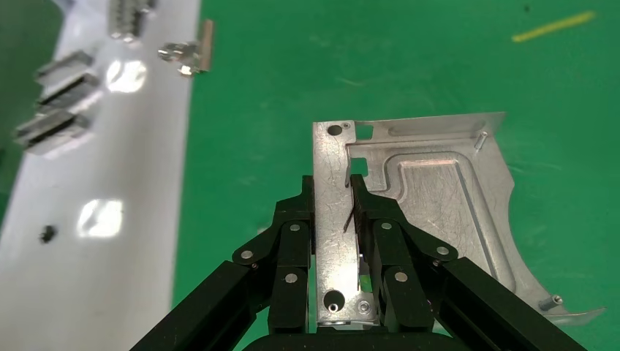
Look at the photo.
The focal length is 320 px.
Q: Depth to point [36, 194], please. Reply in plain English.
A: That's 56.8 centimeters.
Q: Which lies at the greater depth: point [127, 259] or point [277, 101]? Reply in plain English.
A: That would be point [127, 259].
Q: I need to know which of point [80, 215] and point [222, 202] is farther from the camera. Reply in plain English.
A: Point [80, 215] sits farther back.
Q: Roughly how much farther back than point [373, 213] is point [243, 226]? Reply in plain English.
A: Point [243, 226] is farther by 13.8 centimeters.
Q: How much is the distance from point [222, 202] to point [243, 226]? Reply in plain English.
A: It's about 3.2 centimeters.
